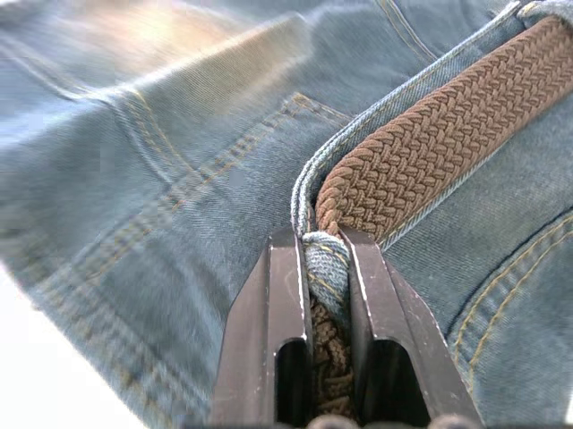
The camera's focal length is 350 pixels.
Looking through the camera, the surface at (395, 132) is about 4.4in away.
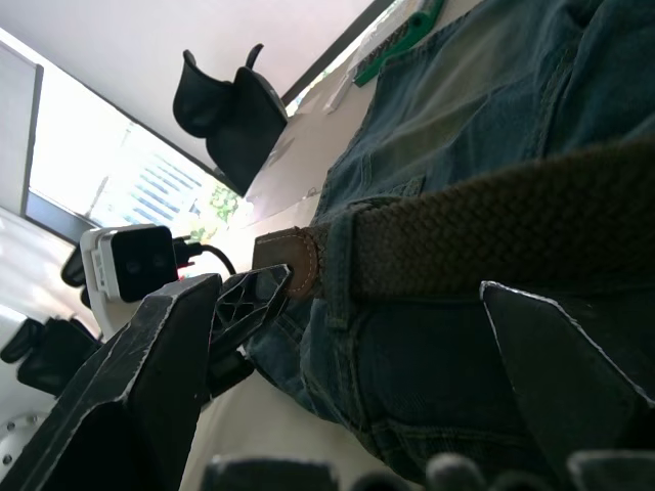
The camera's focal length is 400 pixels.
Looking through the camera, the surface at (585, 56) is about 7.6in away.
